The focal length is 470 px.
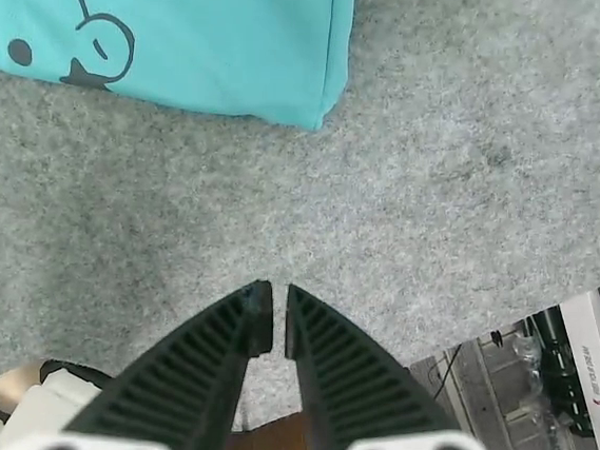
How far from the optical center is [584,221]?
275 millimetres

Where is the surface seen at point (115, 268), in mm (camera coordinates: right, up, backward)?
(-96, -22, -249)

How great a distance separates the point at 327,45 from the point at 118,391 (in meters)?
0.156

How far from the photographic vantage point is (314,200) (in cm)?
25.1

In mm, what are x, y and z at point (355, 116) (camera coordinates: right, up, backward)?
(28, 55, -241)

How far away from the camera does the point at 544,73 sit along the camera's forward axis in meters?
0.246

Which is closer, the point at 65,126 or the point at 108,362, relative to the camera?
the point at 65,126

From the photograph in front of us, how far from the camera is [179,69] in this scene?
0.671 feet

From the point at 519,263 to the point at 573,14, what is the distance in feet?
0.445

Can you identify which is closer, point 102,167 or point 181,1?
point 181,1

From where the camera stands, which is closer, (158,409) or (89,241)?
(158,409)

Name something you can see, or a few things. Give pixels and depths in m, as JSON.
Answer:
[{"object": "teal shirt", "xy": [188, 28], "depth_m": 0.200}]

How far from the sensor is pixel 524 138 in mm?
255

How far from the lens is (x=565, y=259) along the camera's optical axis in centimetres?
28.0

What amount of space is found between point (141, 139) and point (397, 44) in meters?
0.133

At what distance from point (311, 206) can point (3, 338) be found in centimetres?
17.6

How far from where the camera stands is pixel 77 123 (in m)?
0.226

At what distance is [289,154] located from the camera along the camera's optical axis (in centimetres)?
24.2
